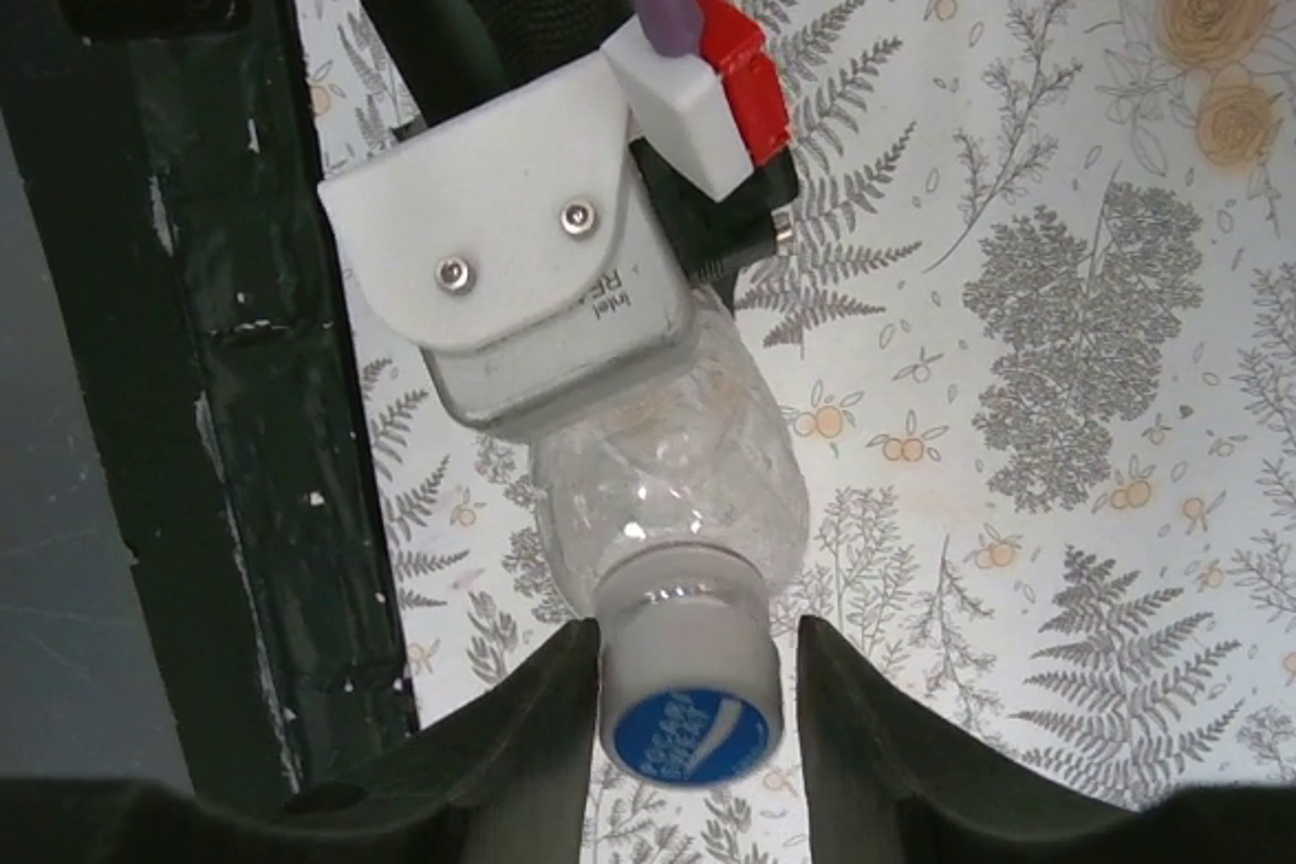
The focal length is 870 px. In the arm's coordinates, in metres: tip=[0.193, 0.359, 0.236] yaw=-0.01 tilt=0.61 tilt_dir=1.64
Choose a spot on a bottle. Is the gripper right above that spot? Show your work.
Bottle: at (673, 494)
Going straight down, the gripper lands at: (698, 636)
Gap right in the picture ≈ -0.005 m
Gap up in the picture ≈ 0.023 m
Picture right, in the arm's axes = (cos(yaw), sin(yaw)) = (cos(-0.01), sin(-0.01)) = (1.000, -0.010)
Picture up, in the arm's axes = (-sin(yaw), cos(yaw)) = (0.010, 1.000)
Move = gap right × picture right + gap up × picture up = -0.005 × (1.000, -0.010) + 0.023 × (0.010, 1.000) = (-0.005, 0.023) m
Goal = tip + move = (0.193, 0.359) + (-0.005, 0.023) = (0.188, 0.382) m
Distance to move = √((-0.005)² + 0.023²) = 0.024 m
Lined up (within 0.02 m)? 0.024 ≥ 0.02, so no
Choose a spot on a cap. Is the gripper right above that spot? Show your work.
Cap: at (693, 690)
Going straight down, the gripper lands at: (698, 636)
Gap right in the picture ≈ 0.000 m
Gap up in the picture ≈ 0.001 m
Picture right, in the arm's axes = (cos(yaw), sin(yaw)) = (cos(-0.01), sin(-0.01)) = (1.000, -0.010)
Picture up, in the arm's axes = (-sin(yaw), cos(yaw)) = (0.010, 1.000)
Move = gap right × picture right + gap up × picture up = 0.000 × (1.000, -0.010) + 0.001 × (0.010, 1.000) = (0.000, 0.001) m
Goal = tip + move = (0.193, 0.359) + (0.000, 0.001) = (0.193, 0.360) m
Distance to move = √(0.000² + 0.001²) = 0.001 m
Lined up (within 0.02 m)? 0.001 < 0.02, so yes
